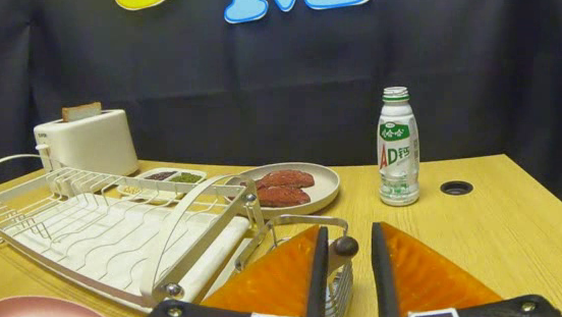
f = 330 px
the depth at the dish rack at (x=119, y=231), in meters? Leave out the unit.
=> 0.44
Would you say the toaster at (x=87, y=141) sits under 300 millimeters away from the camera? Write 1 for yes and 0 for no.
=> 0
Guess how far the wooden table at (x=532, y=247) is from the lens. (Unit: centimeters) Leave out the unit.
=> 29
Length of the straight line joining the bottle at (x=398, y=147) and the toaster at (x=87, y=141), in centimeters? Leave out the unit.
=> 57
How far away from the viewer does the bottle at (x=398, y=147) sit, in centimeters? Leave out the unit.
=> 44
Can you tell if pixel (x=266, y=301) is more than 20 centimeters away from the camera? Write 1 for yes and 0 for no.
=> 0
